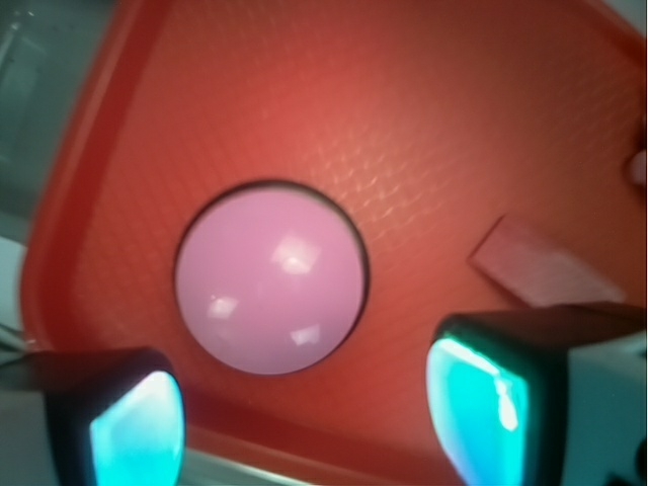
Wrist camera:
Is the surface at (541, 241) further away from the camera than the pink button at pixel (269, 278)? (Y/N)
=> Y
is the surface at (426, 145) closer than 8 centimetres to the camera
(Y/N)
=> N
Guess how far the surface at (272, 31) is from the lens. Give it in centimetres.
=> 15.9 centimetres
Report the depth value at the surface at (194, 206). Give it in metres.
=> 0.156 metres
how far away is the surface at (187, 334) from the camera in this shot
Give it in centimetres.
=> 15.6 centimetres
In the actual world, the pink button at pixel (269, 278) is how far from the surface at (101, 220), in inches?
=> 3.6 inches
